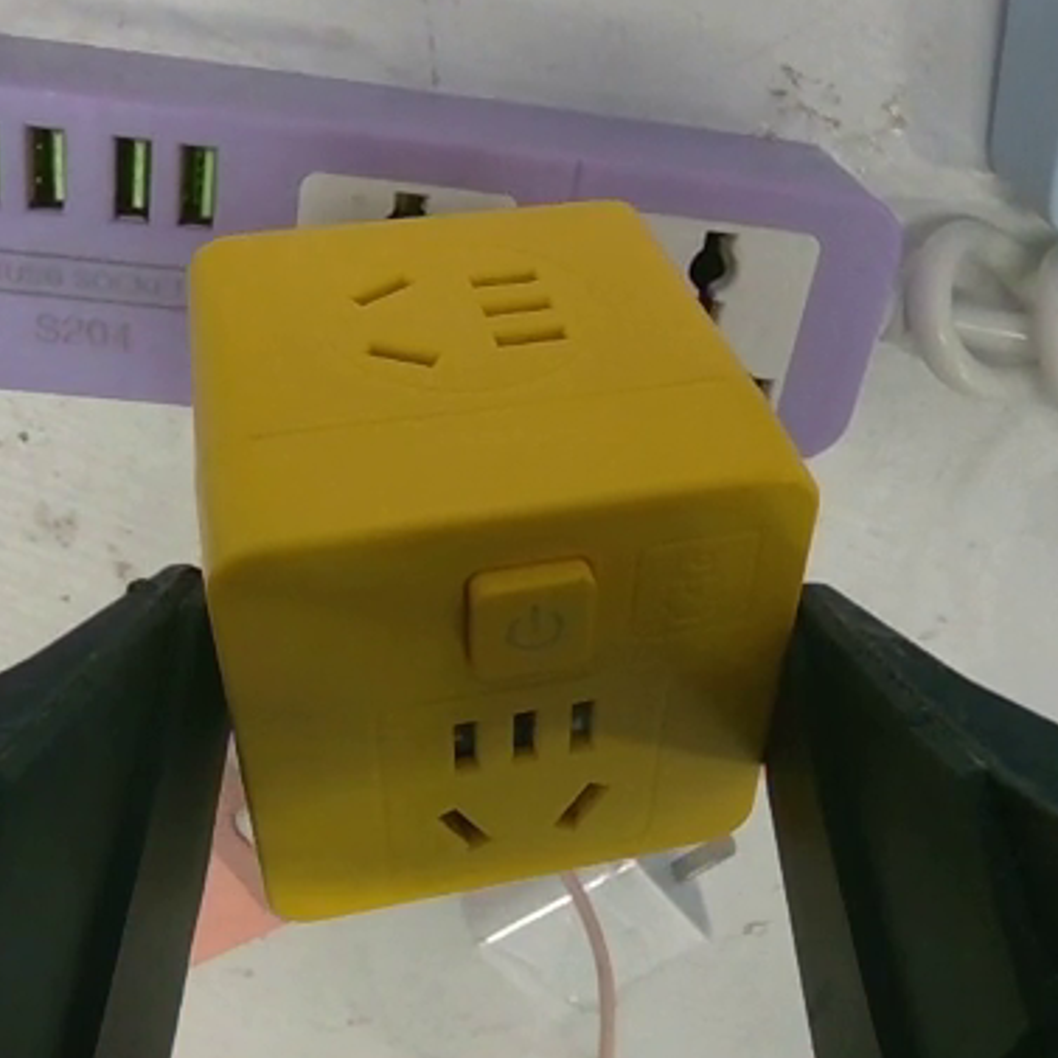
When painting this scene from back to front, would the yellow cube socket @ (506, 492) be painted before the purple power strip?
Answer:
no
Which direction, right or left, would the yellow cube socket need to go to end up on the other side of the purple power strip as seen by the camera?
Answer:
left
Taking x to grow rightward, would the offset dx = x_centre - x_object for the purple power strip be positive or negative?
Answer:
positive
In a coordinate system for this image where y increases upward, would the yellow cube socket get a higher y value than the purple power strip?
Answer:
no
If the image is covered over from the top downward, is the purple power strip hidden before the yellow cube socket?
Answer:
yes
